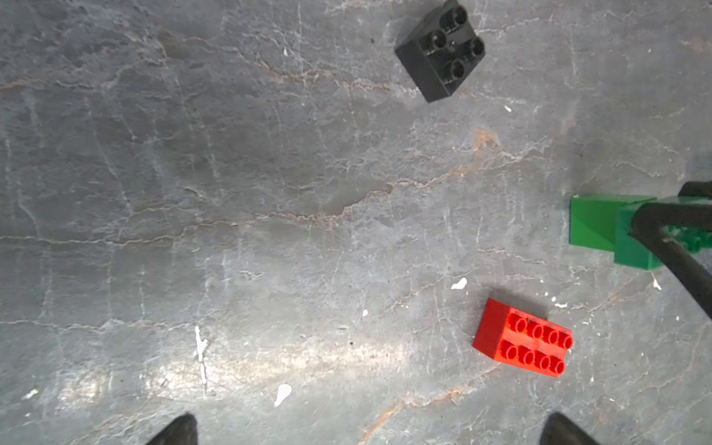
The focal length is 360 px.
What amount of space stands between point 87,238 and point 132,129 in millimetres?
43

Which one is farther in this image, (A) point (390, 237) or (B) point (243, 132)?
(A) point (390, 237)

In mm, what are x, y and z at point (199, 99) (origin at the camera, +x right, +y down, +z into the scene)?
(-64, -48, 150)

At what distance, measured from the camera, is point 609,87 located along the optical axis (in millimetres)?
252

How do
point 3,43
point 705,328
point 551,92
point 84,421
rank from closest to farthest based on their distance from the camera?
1. point 3,43
2. point 84,421
3. point 551,92
4. point 705,328

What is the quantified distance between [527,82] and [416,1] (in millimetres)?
88

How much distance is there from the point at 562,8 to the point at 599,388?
0.27 meters

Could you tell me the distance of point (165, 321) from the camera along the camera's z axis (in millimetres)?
154

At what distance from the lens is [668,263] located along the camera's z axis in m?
0.18

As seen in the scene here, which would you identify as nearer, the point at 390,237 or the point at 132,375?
the point at 132,375

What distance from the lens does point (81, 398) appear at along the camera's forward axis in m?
0.14

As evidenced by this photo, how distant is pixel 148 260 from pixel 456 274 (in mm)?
161

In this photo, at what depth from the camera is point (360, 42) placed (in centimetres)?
17.5

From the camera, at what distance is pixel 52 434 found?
0.465 ft

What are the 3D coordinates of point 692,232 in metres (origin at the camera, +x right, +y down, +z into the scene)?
(0.189, 0.005, 0.194)

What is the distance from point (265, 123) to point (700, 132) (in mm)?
377

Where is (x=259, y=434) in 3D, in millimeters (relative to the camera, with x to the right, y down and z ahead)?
(-47, 98, 176)

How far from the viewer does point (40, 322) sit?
0.449ft

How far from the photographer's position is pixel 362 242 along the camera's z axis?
7.36 inches

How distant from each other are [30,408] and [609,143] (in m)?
0.35

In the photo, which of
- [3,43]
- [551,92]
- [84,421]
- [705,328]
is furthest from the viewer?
[705,328]

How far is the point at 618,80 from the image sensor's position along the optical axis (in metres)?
0.26

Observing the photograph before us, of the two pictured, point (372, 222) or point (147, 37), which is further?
point (372, 222)
